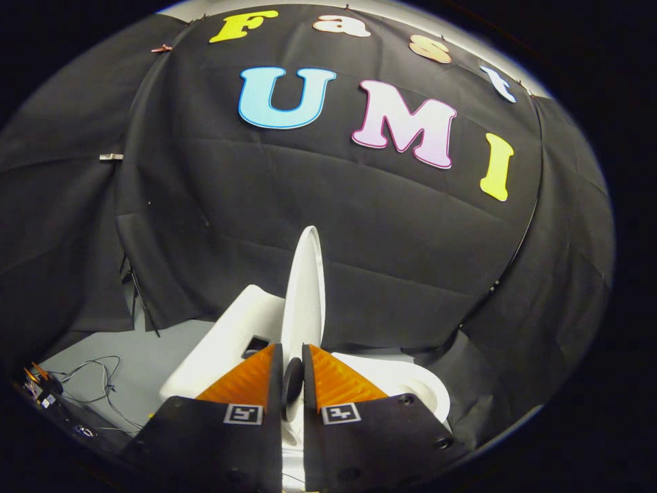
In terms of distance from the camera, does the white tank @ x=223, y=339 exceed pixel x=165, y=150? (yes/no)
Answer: No.
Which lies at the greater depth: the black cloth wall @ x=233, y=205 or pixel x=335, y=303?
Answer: Pixel x=335, y=303.
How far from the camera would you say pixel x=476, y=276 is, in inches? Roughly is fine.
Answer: About 33 inches.
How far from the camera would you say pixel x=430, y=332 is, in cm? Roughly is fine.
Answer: About 95 centimetres.
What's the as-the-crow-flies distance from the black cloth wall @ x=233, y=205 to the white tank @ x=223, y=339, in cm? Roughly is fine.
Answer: About 54 centimetres.
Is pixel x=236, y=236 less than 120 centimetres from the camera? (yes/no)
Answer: Yes.
